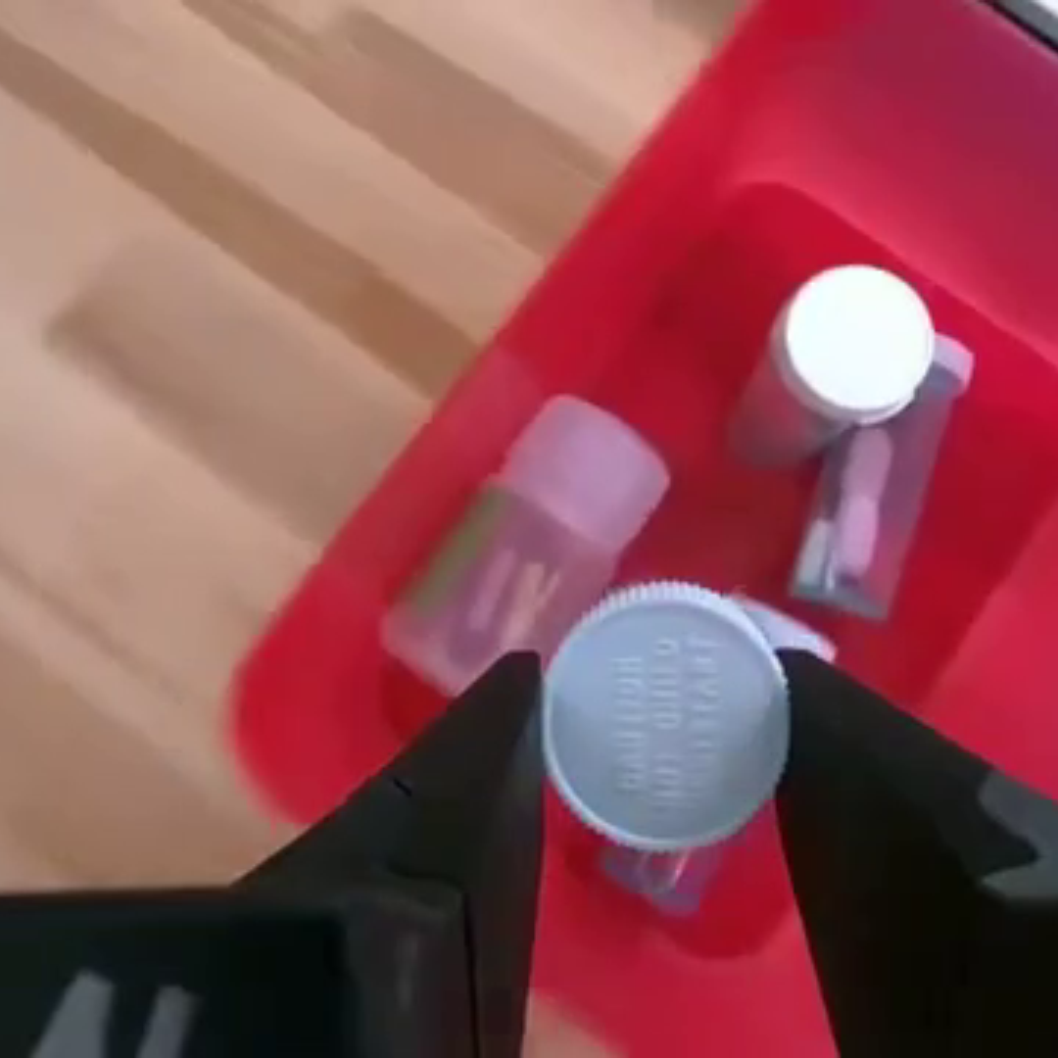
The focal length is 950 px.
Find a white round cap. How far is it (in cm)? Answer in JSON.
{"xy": [665, 680], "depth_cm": 9.2}
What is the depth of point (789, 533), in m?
0.228
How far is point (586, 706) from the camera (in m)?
0.092
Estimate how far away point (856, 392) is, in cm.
17.7
